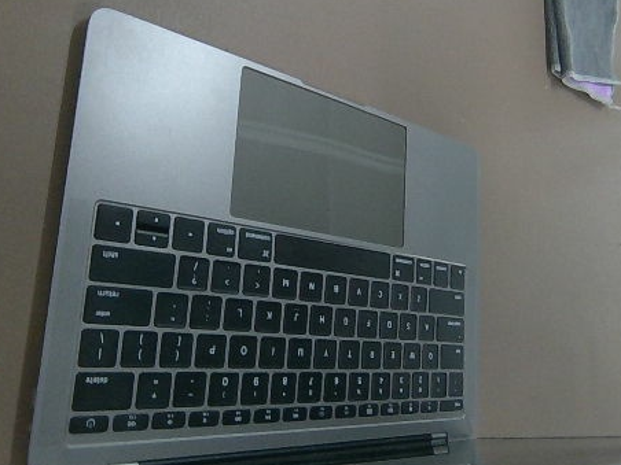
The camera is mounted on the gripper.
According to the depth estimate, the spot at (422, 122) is 46.3 centimetres from the camera.
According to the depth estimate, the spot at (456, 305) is 45.7 centimetres from the camera.
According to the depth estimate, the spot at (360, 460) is 38.2 centimetres from the camera.
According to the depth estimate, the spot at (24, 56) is 28.7 centimetres from the camera.
